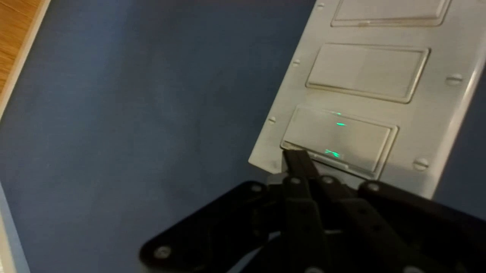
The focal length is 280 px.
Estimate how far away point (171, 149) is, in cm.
28.2
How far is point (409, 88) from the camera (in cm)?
15.2
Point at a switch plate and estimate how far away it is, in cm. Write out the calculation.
Pixel: (368, 108)
Edge pixels: (294, 53), (462, 119)
Span in pixels = √((462 - 294)² + (119 - 53)²) = 180 px
Physical span ≈ 11.4 cm
Distance from the camera = focal length × physical span / span in pixels = 280 × 11.4 / 180 = 17.7 cm
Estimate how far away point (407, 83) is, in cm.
15.3
